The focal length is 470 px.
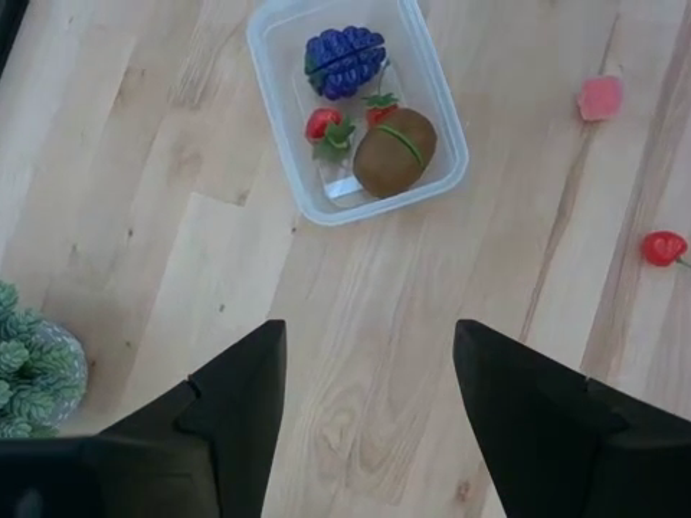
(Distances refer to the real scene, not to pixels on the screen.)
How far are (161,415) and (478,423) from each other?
61 mm

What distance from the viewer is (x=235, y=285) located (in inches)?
14.59

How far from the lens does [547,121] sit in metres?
0.366

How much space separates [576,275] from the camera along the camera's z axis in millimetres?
352

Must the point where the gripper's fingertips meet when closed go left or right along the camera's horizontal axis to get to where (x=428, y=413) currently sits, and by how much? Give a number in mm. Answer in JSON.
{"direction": "right", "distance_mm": 55}

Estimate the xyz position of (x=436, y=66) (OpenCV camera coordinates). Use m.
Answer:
(0.064, -0.134, 0.328)

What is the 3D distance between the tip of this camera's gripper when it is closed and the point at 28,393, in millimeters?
272

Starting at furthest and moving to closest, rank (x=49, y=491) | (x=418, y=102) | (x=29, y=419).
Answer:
(x=418, y=102), (x=29, y=419), (x=49, y=491)

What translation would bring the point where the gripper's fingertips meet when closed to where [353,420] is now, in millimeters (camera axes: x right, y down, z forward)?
(-1, 103, 244)

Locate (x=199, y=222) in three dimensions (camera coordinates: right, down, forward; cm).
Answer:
(-12.0, -3.0, 37.8)

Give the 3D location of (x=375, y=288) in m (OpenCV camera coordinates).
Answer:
(0.022, 0.023, 0.362)

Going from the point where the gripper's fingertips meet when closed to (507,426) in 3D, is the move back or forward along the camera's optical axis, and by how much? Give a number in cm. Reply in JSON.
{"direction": "back", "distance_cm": 2.9}

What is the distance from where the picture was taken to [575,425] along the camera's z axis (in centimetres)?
6.2

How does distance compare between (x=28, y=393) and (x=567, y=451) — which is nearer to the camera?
(x=567, y=451)

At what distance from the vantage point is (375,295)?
1.187ft

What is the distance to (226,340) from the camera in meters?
0.367

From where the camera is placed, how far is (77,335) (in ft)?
1.235

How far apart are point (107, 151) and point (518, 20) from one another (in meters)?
0.356

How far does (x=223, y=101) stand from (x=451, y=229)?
0.215 meters

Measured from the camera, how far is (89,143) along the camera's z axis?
1.288 ft

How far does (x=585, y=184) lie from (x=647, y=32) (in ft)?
0.429

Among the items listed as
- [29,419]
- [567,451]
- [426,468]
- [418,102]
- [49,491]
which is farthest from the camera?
[418,102]

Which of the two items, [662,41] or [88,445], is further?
[662,41]

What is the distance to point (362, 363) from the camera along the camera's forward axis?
35.7 cm

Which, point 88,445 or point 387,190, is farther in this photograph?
point 387,190

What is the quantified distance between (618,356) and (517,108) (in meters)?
0.201

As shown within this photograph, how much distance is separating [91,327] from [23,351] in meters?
0.097
